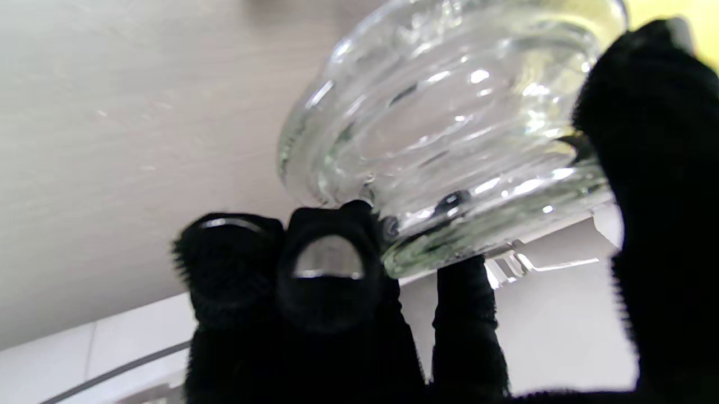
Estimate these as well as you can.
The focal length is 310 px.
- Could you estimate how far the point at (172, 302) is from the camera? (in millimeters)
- Roughly 409 millimeters.
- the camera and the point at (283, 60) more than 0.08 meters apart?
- Yes
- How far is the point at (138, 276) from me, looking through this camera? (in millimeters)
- Around 325 millimeters.
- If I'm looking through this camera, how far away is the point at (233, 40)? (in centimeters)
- Looks like 14.8 centimeters.
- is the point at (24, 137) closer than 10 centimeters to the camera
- No
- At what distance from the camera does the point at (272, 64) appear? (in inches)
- Maybe 6.6 inches.
